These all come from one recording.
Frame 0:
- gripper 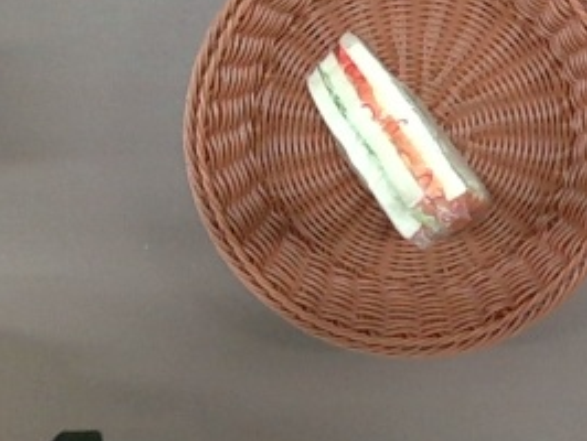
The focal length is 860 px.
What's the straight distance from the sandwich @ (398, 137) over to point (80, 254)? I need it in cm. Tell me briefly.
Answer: Estimated: 27.1 centimeters.
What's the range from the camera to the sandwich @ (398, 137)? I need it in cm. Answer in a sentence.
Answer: Its depth is about 50.1 centimeters.
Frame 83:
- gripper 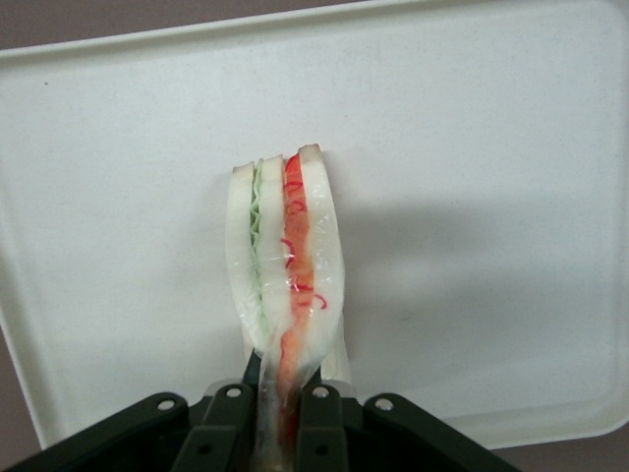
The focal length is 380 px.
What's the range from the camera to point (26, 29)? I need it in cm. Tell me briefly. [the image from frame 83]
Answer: Estimated at 19.8 centimeters.
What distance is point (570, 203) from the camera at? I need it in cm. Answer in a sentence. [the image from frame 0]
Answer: Point (570, 203) sits about 56.1 centimeters away.
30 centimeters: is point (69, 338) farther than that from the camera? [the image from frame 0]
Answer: yes
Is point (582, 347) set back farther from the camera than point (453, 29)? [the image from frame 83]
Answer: yes
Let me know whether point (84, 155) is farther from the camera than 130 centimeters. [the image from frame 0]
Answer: no
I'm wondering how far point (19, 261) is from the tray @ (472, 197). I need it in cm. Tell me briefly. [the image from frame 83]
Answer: Approximately 26.6 centimeters.
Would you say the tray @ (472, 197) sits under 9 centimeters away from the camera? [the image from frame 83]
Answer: no
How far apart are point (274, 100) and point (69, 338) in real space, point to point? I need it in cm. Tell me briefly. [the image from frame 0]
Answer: Straight line: 23.7 centimeters.
